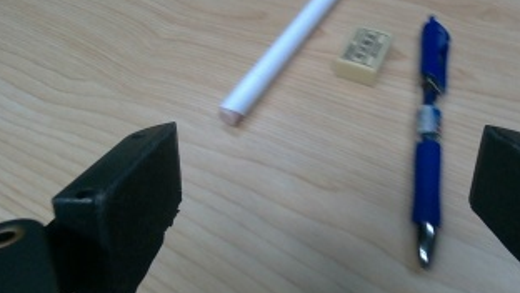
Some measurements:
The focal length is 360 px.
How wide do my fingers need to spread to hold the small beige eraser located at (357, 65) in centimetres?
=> 2.0
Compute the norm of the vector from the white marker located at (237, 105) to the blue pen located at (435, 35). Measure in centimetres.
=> 11.7
